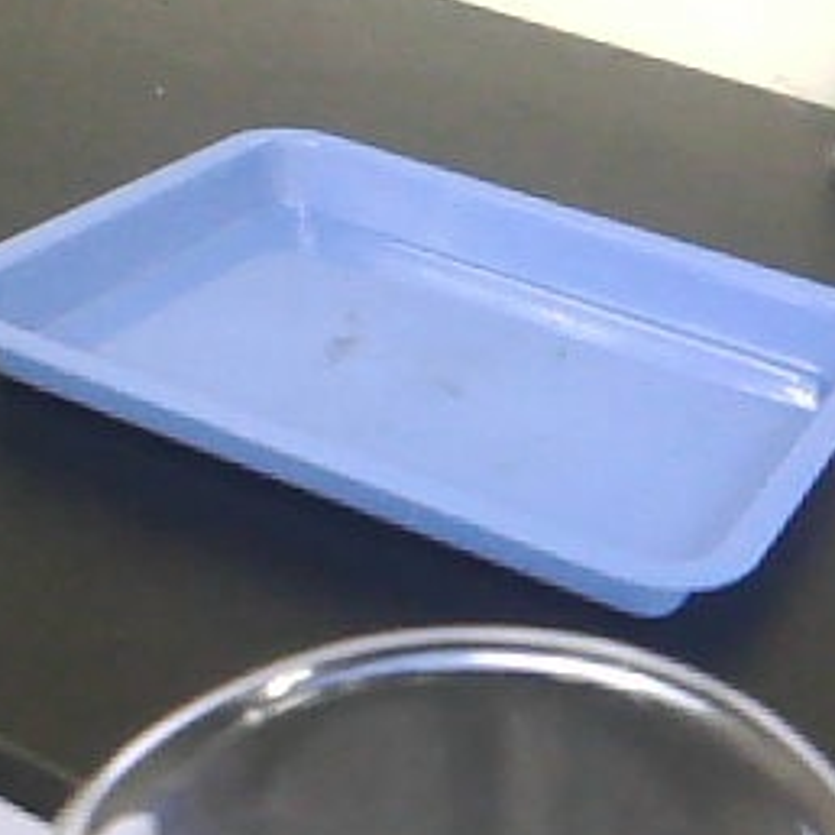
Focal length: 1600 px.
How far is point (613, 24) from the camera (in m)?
1.039
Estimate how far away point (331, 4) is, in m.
1.040
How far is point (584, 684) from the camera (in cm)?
12.2
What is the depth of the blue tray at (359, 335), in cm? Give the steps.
Physical size ~ 32.6 cm
Edges: (26, 233), (815, 476)
Size in pixels = sqrt((815 - 26)**2 + (476 - 233)**2) = 826 px
Distance from the camera = focal length * physical size / size in pixels = 1600 * 32.6 / 826 = 63.1 cm
